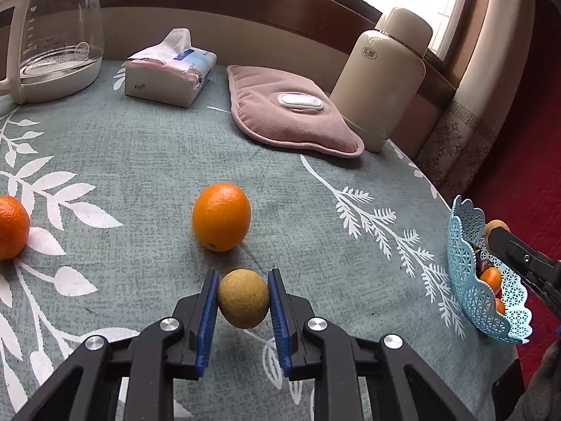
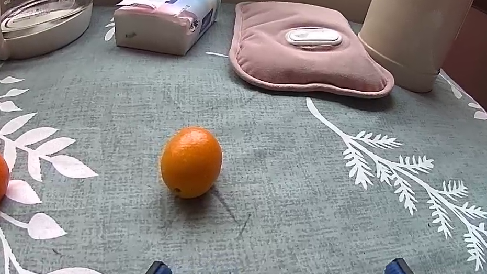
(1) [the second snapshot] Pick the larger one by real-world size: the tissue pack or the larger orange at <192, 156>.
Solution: tissue pack
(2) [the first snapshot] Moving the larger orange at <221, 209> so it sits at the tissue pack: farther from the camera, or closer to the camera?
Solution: farther
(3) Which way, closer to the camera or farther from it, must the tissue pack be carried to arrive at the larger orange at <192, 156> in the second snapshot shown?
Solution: closer
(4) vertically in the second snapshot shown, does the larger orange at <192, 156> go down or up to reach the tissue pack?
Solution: up
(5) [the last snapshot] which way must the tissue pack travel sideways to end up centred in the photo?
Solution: right
